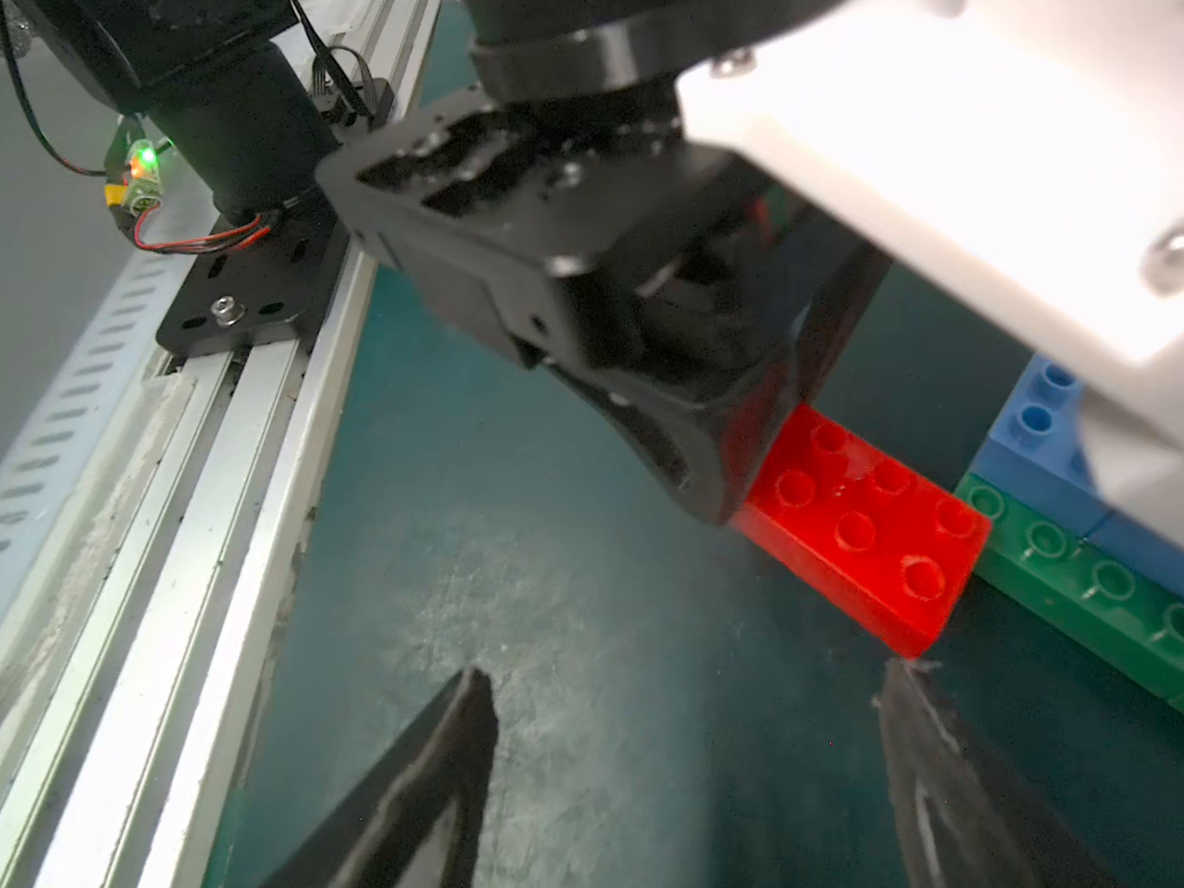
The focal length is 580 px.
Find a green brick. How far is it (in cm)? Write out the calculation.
Location: (1144, 630)
Endpoints: (1055, 625), (1100, 551)
Size in pixels = sqrt((1100 - 1055)**2 + (625 - 551)**2) = 87 px
Physical size ~ 2.3 cm
Distance = focal length * physical size / size in pixels = 580 * 2.3 / 87 = 15.3 cm
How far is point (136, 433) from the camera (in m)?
0.243
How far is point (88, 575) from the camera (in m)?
0.207
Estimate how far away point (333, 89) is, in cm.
34.3
